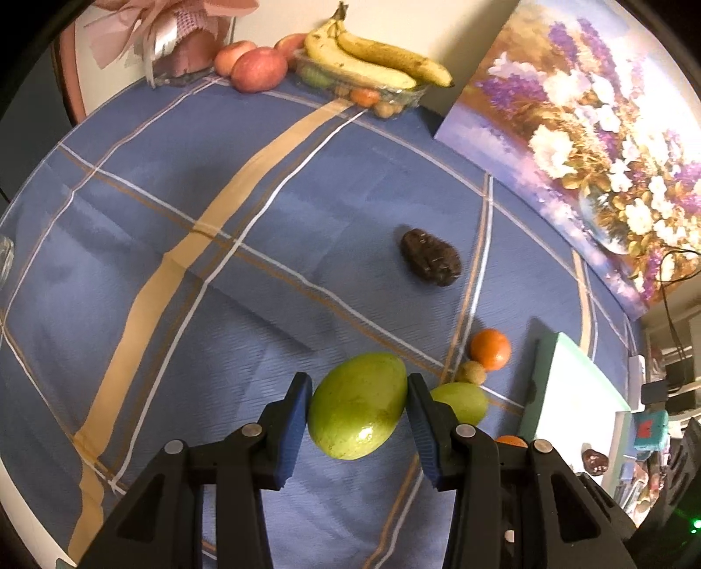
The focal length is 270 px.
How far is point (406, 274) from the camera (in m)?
0.22
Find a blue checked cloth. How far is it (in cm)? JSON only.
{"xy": [175, 219], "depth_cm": 17.7}
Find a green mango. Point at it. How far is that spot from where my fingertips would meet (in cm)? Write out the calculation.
Where the fingertips would meet: pixel (353, 377), depth ≈ 13.1 cm
Green mango: pixel (356, 405), depth ≈ 9.5 cm
Forward = object depth - fingertip depth = 9.5 - 13.1 = -3.6 cm
Right of the fingertips ≈ 0.1 cm
Down from the fingertips ≈ 0.1 cm
Distance = sqrt(forward^2 + right^2 + down^2) = sqrt((-3.6)^2 + 0.1^2 + 0.1^2) = 3.6 cm
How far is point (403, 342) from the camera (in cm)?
19.7
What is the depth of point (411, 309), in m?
0.21
